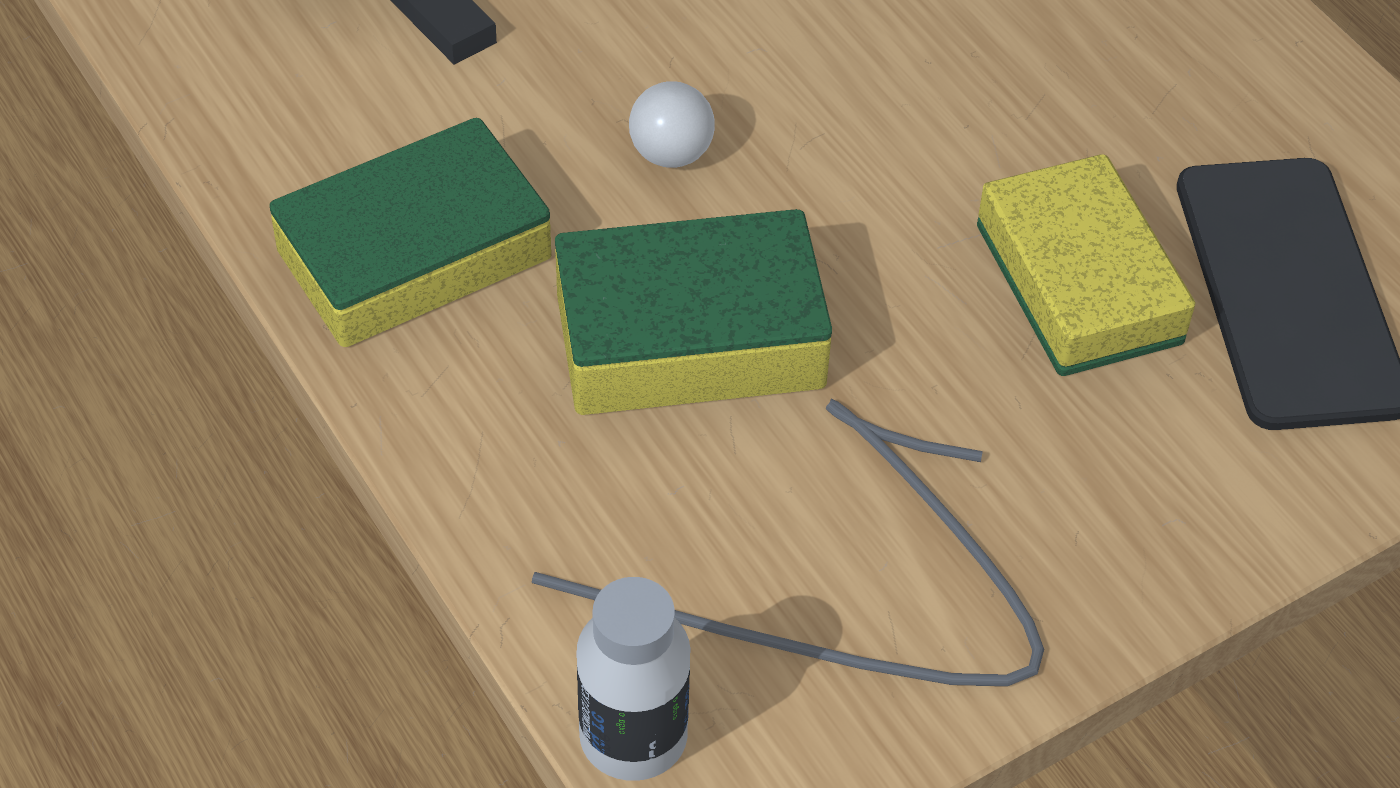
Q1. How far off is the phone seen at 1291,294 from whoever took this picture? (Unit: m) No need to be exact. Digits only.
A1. 1.11

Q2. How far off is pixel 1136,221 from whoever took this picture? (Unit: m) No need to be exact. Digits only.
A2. 1.11

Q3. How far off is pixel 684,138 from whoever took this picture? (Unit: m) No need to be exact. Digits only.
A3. 1.13

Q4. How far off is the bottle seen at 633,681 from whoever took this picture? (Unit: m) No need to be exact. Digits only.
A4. 0.91

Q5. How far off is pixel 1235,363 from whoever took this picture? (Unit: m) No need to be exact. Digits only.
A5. 1.09

